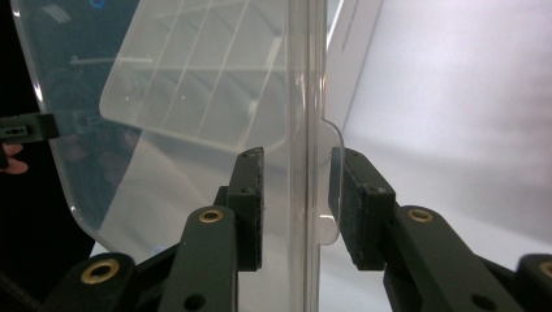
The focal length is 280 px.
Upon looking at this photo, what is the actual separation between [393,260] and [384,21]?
251 mm

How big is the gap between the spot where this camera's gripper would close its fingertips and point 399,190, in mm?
133

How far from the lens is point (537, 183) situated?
17.2cm

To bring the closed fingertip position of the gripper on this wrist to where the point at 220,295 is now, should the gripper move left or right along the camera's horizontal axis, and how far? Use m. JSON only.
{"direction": "left", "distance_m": 0.018}

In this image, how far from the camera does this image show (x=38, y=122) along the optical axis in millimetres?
252

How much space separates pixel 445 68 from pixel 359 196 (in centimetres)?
19.9

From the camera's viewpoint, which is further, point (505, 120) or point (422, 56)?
point (422, 56)

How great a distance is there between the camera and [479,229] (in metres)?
0.18

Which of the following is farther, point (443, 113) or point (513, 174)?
point (443, 113)

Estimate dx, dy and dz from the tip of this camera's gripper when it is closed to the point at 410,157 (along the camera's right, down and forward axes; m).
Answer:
(0.094, -0.005, 0.103)

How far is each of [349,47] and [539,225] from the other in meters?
0.17

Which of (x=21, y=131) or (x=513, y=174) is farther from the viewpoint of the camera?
(x=21, y=131)

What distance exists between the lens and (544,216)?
16.6cm

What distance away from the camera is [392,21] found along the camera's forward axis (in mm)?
254

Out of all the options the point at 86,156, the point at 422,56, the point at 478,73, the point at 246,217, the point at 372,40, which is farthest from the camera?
the point at 86,156

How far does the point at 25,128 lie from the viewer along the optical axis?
249mm

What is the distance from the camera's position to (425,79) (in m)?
0.23

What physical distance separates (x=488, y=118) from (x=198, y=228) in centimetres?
21.4

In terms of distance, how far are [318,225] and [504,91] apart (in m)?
0.19

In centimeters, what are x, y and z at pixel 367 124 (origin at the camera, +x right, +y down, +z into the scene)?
(7.9, -2.7, 24.1)

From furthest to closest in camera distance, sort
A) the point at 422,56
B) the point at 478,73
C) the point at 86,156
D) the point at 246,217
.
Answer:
the point at 86,156 > the point at 422,56 > the point at 478,73 > the point at 246,217

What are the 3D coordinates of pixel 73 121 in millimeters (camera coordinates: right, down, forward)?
(-202, -34, 281)

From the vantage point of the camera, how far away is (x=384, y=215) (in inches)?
2.89

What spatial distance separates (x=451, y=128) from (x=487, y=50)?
64 mm

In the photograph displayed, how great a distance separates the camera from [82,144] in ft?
0.94

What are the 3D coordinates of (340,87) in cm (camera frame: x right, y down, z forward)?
(5.1, -5.4, 22.3)

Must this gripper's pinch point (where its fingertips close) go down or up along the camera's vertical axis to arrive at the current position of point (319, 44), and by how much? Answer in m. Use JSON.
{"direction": "up", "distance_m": 0.043}
